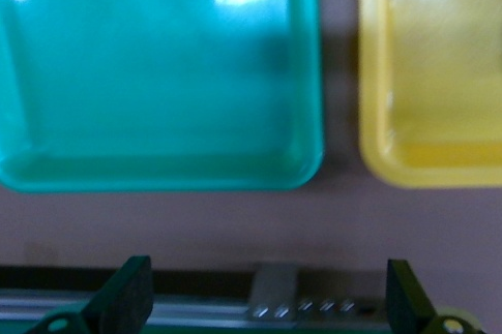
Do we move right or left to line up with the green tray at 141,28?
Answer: left
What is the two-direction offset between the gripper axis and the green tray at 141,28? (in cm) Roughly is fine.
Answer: left: 10 cm, up: 11 cm
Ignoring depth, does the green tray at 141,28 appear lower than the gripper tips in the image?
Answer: no
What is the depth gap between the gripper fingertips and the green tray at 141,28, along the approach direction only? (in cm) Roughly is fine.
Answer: roughly 14 cm
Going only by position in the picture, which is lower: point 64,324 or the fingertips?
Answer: point 64,324
